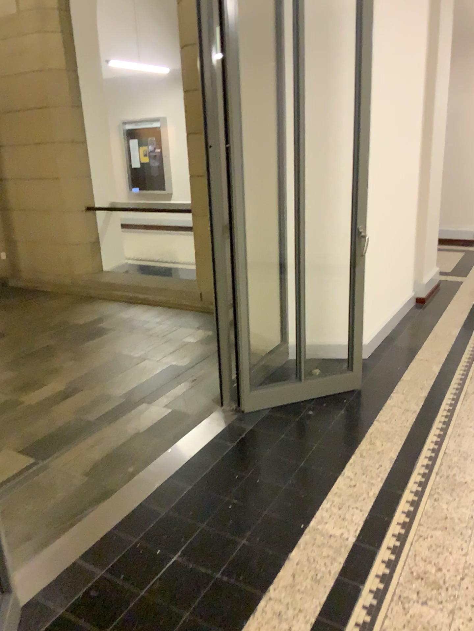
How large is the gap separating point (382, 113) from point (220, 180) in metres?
1.85

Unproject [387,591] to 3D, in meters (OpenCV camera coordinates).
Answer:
(0.55, 1.02, 1.89)

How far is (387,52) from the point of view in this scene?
3963 mm

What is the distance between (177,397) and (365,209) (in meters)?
1.69

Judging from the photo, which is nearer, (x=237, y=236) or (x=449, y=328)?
(x=237, y=236)

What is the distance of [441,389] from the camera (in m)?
3.36

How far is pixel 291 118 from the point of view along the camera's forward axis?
131 inches

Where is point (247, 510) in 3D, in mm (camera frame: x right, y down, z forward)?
(49, 906, 2348)

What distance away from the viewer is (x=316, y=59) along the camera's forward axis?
3.35 metres

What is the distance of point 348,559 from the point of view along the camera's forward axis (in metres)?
2.05

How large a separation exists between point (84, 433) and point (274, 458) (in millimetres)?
1141

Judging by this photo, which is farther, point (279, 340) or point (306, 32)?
point (279, 340)

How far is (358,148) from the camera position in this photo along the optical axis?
9.64 feet

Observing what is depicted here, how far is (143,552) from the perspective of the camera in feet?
7.00

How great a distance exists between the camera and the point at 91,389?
12.0ft

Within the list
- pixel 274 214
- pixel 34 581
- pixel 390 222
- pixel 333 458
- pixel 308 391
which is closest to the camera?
pixel 34 581

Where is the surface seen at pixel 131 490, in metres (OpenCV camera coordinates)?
(-0.51, 0.88, 2.53)

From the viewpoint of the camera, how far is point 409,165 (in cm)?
445

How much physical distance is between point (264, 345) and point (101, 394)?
1204mm

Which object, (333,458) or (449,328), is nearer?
(333,458)

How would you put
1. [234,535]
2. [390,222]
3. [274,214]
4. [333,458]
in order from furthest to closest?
1. [390,222]
2. [274,214]
3. [333,458]
4. [234,535]

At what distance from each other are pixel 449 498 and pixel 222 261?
1.62m

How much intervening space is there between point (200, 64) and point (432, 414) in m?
2.34
